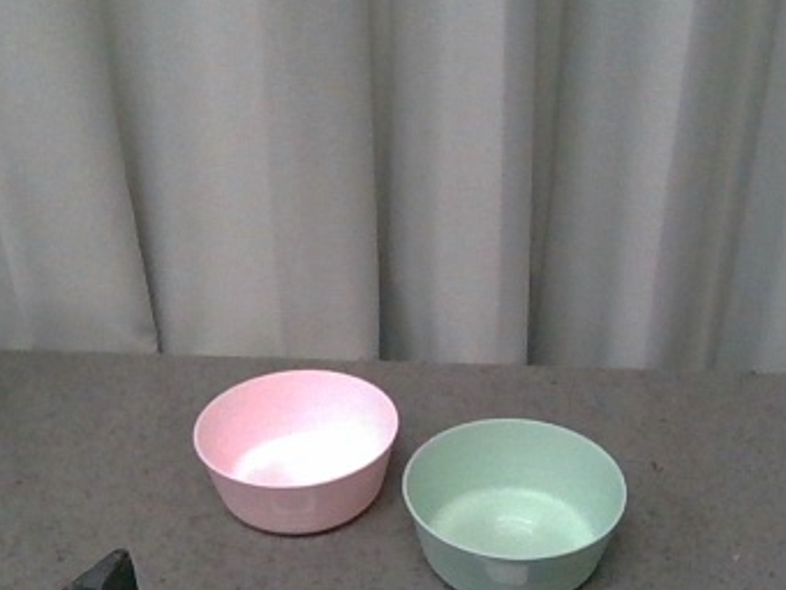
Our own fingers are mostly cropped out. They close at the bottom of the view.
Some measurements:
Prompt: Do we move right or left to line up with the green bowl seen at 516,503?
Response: Right, no doubt.

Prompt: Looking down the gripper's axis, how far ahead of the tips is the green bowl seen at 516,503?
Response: Around 35.6 cm to go.

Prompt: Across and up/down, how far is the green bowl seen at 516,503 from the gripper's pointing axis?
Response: It's 4.6 cm to the right and 27.1 cm down.

